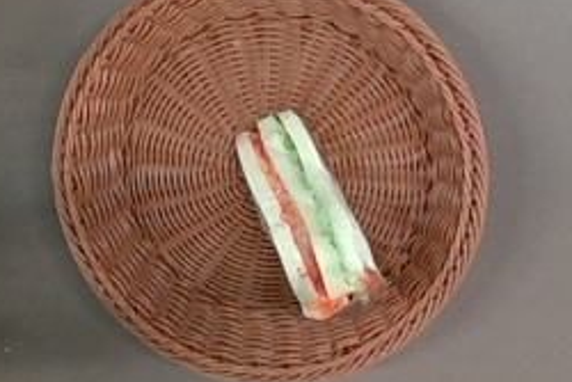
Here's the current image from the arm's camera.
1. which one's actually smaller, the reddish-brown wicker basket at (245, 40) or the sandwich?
sandwich
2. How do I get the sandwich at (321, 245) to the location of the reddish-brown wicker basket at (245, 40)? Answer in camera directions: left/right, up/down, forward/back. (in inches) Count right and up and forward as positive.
[-2, 5, 2]
